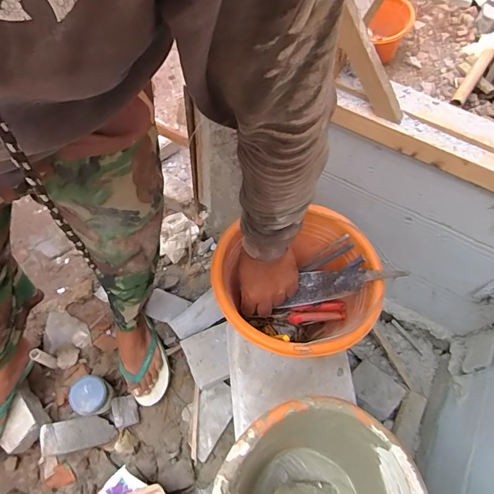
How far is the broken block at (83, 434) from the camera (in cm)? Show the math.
Opposite edges: (40, 446), (116, 428)
Real size ≈ 20.2 cm
Apparent size = sqrt((116 - 40)^2 + (446 - 428)^2) = 78 px
Focal length ≈ 400 px
Depth = focal length * real size / apparent size = 400 * 20.2 / 78 = 103.6 cm
